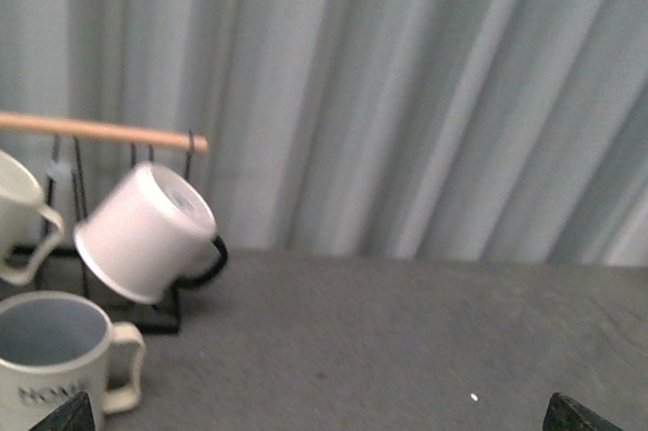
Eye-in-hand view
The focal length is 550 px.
the cup @ (45, 340) separation from fingertips (centimeters): 36.0
